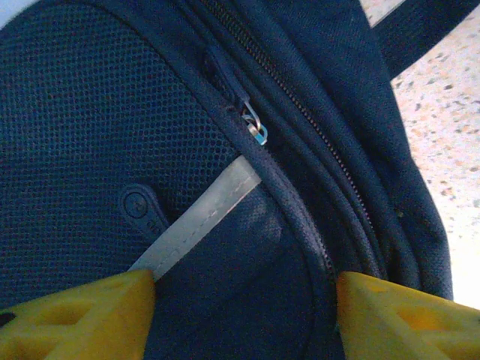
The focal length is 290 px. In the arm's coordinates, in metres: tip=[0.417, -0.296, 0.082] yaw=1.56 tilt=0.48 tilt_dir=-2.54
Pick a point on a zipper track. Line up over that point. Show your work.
Zipper track: pixel (219, 11)
Where the gripper would land: (243, 286)
Gap right in the picture ≈ -0.014 m
Gap up in the picture ≈ 0.093 m
Picture right, in the arm's axes = (cos(yaw), sin(yaw)) = (cos(1.56), sin(1.56)) = (0.011, 1.000)
Picture up, in the arm's axes = (-sin(yaw), cos(yaw)) = (-1.000, 0.011)
Move = gap right × picture right + gap up × picture up = -0.014 × (0.011, 1.000) + 0.093 × (-1.000, 0.011) = (-0.093, -0.013) m
New position = tip + move = (0.417, -0.296) + (-0.093, -0.013) = (0.324, -0.309) m
Length of the move = √((-0.093)² + (-0.013)²) = 0.094 m
Lined up already (within 0.02 m)? 0.094 ≥ 0.02, so no
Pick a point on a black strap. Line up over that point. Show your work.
Black strap: pixel (410, 30)
Where the gripper would land: (243, 286)
Gap right in the picture ≈ 0.057 m
Gap up in the picture ≈ 0.097 m
Picture right, in the arm's axes = (cos(yaw), sin(yaw)) = (cos(1.56), sin(1.56)) = (0.011, 1.000)
Picture up, in the arm's axes = (-sin(yaw), cos(yaw)) = (-1.000, 0.011)
Move = gap right × picture right + gap up × picture up = 0.057 × (0.011, 1.000) + 0.097 × (-1.000, 0.011) = (-0.096, 0.058) m
New position = tip + move = (0.417, -0.296) + (-0.096, 0.058) = (0.321, -0.238) m
Length of the move = √((-0.096)² + 0.058²) = 0.112 m
Lined up already (within 0.02 m)? 0.112 ≥ 0.02, so no
